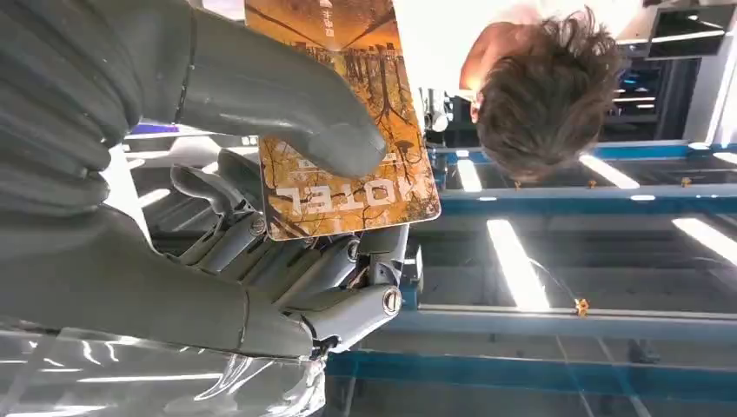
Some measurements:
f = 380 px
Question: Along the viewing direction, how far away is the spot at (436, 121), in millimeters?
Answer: 1991 mm.

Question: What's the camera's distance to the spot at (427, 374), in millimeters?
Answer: 2101 mm.

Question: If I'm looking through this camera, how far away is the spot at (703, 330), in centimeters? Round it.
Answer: 213 cm.

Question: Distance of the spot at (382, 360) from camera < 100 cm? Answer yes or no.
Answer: No.

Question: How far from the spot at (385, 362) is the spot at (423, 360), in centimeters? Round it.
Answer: 22 cm.

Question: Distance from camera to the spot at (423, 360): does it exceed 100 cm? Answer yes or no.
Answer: Yes.

